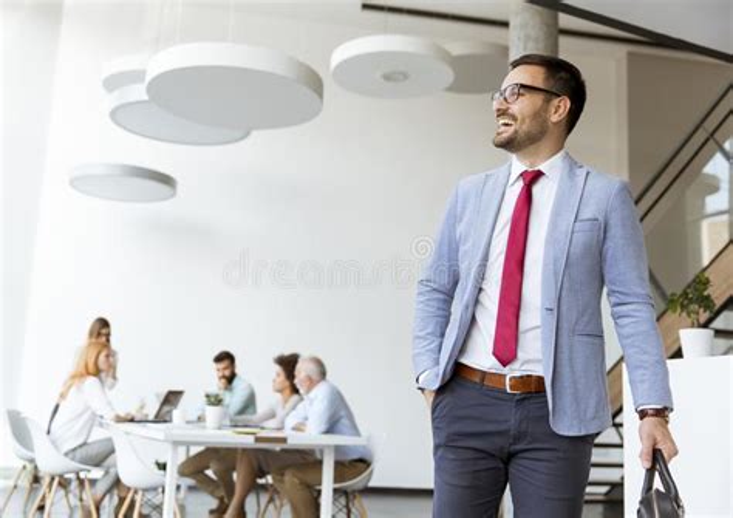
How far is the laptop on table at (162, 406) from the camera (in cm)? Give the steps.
Opposite edges: (135, 419), (184, 390)
Real size: about 44.0 cm
Size in pixels = sqrt((184 - 135)^2 + (419 - 390)^2) = 57 px
Focal length: about 890 px
Distance = focal length * real size / size in pixels = 890 * 44.0 / 57 = 687.0 cm
